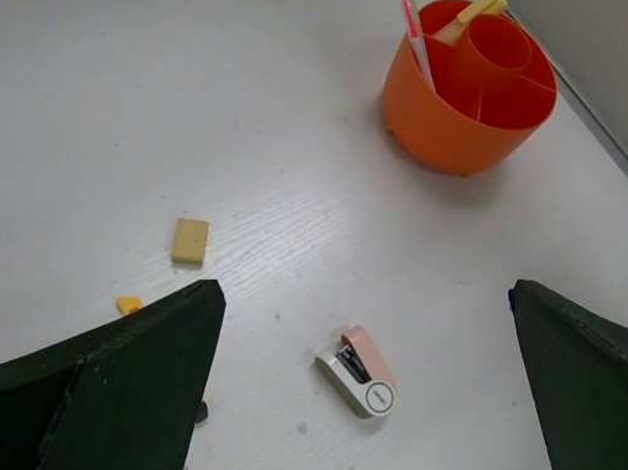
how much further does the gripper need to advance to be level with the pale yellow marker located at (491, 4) About 36.0 cm.
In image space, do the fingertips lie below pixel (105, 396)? No.
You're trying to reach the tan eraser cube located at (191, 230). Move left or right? Left.
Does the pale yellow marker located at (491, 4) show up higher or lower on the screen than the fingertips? Higher.
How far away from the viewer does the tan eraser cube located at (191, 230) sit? About 36.5 cm.
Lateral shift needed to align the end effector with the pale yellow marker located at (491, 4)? Right 10.3 cm.
